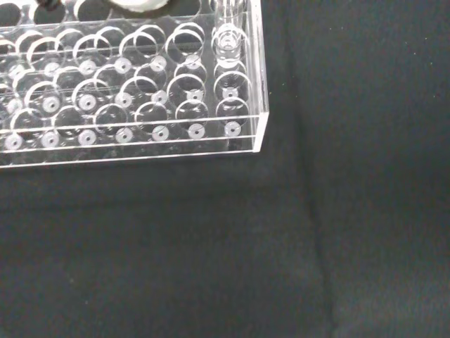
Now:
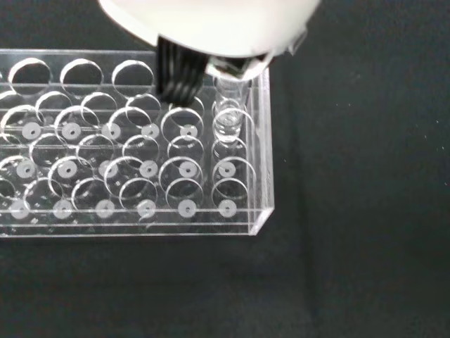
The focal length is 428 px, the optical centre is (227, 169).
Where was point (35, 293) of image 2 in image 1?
[69, 211]
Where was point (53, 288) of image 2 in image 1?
[84, 206]
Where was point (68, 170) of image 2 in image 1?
[88, 103]
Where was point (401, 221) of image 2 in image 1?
[392, 132]
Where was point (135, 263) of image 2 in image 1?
[153, 182]
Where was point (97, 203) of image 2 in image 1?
[116, 132]
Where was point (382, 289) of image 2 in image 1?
[375, 192]
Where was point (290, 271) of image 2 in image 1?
[291, 182]
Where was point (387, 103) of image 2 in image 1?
[377, 24]
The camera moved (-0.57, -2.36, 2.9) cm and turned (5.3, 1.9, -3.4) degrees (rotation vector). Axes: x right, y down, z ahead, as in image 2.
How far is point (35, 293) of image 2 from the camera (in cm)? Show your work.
Same point in image 1: (69, 211)
Lens distortion: small
With the camera's turn undone = (69, 211) rotated by (-5.3, -1.9, 3.4) degrees = (47, 242)
Disparity in y = 242 − 293 = -51 px
Pixels from centre = 242 − 169 = 73 px
Depth = (focal length × move down − pixels from centre × move ahead) / disparity = (428 × (-2.36) − 73 × 2.9) / (-51) = (-1010.08 − 211.7) / (-51) = -1221.78 / (-51) = 24.0 cm
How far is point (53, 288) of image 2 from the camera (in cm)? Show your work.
Same point in image 1: (84, 206)
Lens distortion: small
With the camera's turn undone = (84, 206) rotated by (-5.3, -1.9, 3.4) degrees = (63, 238)
Disparity in y = 238 − 288 = -50 px
Pixels from centre = 238 − 169 = 69 px
Depth = (focal length × move down − pixels from centre × move ahead) / disparity = (428 × (-2.36) − 69 × 2.9) / (-50) = (-1010.08 − 200.1) / (-50) = -1210.18 / (-50) = 24.2 cm
